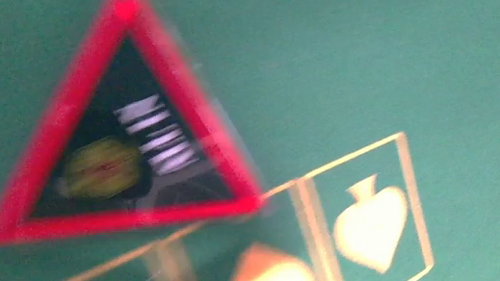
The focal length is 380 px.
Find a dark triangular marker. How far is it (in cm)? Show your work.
Position in the image: (133, 149)
Edges: (94, 22), (120, 229)
Size in pixels = √((120 - 94)² + (229 - 22)²) = 209 px
Actual size ≈ 4.9 cm
Depth = focal length · actual size / size in pixels = 380 · 4.9 / 209 = 8.9 cm
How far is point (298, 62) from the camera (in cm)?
11.3
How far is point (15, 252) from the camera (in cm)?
8.6
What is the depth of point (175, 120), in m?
0.09
